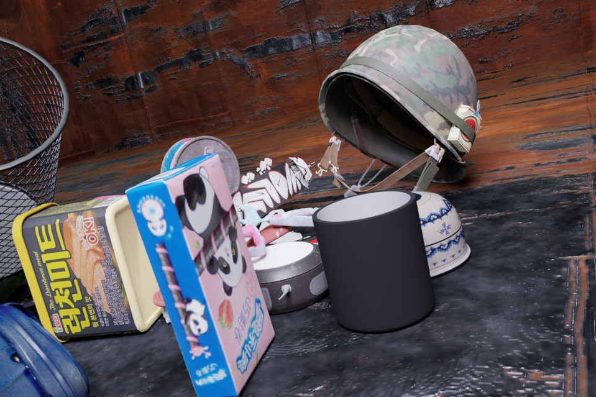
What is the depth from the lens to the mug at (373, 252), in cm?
45.6
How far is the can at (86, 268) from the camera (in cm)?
54.9
